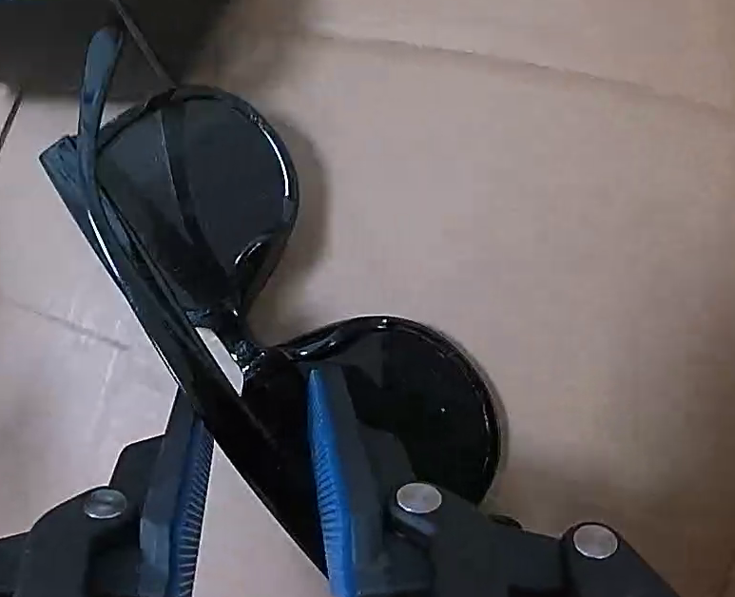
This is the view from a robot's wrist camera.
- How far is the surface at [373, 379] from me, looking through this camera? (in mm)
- 142 millimeters.
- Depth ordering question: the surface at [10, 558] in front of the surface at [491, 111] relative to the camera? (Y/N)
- Y.
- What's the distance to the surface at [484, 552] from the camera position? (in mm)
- 73 millimeters.
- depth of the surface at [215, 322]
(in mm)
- 145 millimeters.
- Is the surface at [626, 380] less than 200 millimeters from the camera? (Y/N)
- Y.
